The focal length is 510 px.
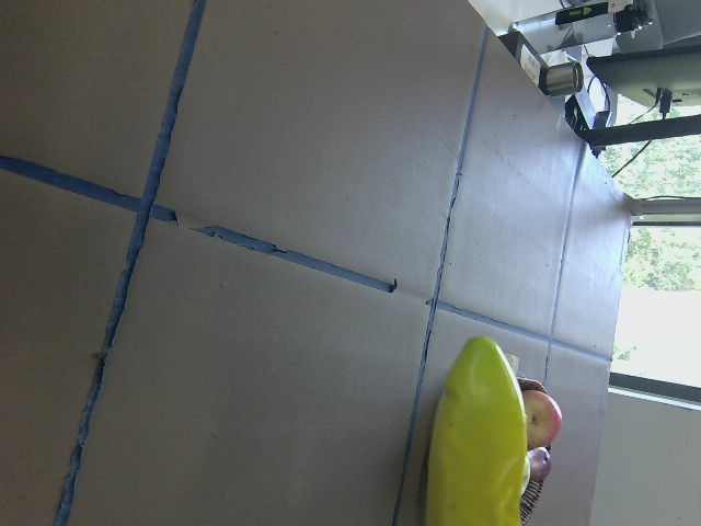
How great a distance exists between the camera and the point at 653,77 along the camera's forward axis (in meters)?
0.957

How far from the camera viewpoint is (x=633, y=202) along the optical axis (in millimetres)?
1287

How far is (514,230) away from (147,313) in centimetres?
60.6

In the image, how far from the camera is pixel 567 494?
41.91 inches

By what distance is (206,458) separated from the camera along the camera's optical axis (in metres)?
0.423

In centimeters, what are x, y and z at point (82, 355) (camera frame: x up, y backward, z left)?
(-6.1, -34.8, 18.3)

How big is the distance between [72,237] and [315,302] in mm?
231

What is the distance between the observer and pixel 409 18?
58.7cm

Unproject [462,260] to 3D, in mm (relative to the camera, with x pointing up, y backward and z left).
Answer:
(8, -703, -154)

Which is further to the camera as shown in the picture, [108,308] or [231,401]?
[231,401]

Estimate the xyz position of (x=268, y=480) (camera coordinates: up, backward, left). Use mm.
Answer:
(-199, -473, 76)

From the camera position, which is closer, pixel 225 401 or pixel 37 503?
pixel 37 503

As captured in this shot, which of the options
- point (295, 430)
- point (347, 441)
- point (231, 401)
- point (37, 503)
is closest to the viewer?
point (37, 503)

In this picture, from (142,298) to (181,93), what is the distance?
0.518 feet

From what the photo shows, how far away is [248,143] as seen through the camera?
1.431 ft

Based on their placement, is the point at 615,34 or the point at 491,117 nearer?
the point at 491,117

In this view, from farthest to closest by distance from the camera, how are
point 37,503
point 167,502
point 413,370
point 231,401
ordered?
point 413,370
point 231,401
point 167,502
point 37,503

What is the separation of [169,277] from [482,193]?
48.8cm

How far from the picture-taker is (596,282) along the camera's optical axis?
1127 millimetres

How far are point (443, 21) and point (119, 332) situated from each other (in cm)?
52.7

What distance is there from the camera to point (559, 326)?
3.209 ft

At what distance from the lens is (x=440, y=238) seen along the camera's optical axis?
66.1cm

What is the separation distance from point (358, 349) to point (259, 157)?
0.234 meters
